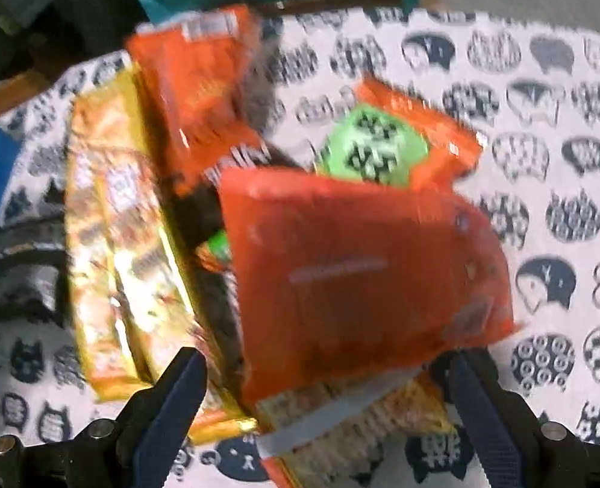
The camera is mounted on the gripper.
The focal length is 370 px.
How far away from the viewer does the green-label pack located at (393, 146) sit (millimetres)? Answer in a sentence.
Answer:
The distance from the camera to the green-label pack located at (393, 146) is 171 mm.
Give me the range from the camera to the red bag located at (368, 285). Give it in millimetres. Answer in a sentence.
Answer:
The estimated depth of the red bag located at (368, 285) from the camera is 140 mm.
The gold packs located at (121, 254) — depth (millimetres)? Answer in a sentence.
Answer:
The range from the camera to the gold packs located at (121, 254) is 183 mm.
distance camera point (393, 335)
Give it in millimetres. Answer in a sentence.
Answer:
Point (393, 335) has a depth from the camera of 140 mm.
Need depth of point (554, 106) from the camera. Give it in millimetres. Answer in a sentence.
Answer:
Seen from the camera, point (554, 106) lies at a depth of 208 mm.
Give the depth of point (92, 232) relative to the camera. Give it in millimetres. Answer in a sentence.
Answer:
From the lens, point (92, 232) is about 204 mm away.
